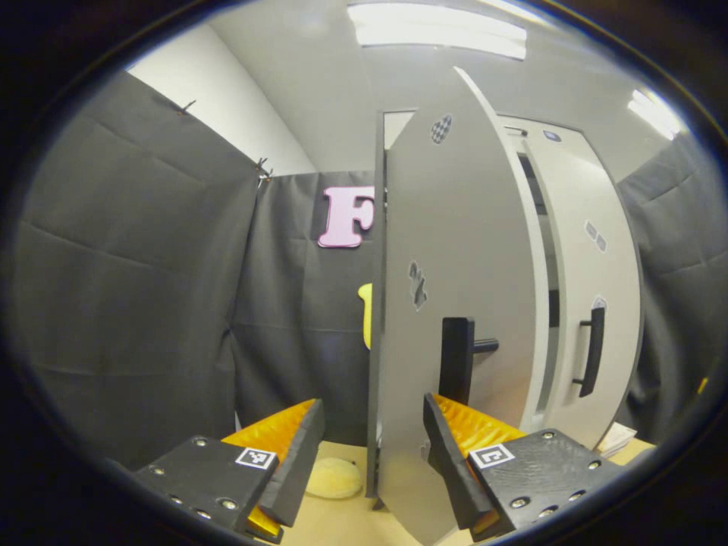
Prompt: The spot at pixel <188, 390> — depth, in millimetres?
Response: It's about 663mm away.

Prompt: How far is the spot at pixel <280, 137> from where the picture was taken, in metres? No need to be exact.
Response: About 2.03m.

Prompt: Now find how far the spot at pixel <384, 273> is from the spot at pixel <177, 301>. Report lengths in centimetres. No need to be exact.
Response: The distance is about 83cm.

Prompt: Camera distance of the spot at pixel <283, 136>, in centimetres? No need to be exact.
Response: It's about 208cm away.

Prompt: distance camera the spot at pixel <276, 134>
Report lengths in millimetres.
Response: Roughly 1935mm from the viewpoint.

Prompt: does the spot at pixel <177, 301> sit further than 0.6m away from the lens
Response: Yep.

